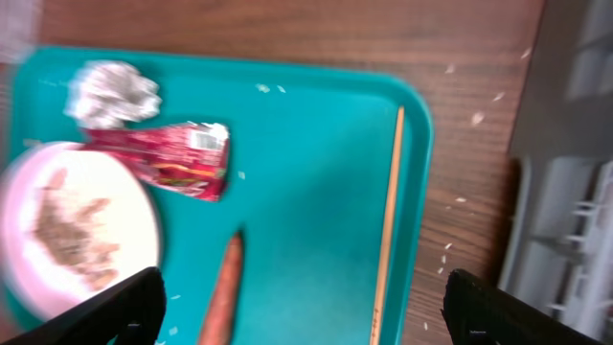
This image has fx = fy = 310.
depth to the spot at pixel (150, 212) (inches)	11.1
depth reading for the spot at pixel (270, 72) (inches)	10.2
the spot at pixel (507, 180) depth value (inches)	9.4
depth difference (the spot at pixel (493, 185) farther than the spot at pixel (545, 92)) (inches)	1.5
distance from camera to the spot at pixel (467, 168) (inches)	9.6
